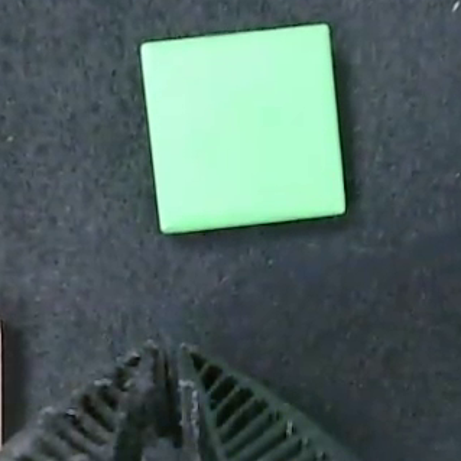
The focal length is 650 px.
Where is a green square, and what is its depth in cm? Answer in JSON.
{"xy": [243, 126], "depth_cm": 12.5}
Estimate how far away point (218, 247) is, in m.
0.135
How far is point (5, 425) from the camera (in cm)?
13.6
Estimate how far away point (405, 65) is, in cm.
13.3
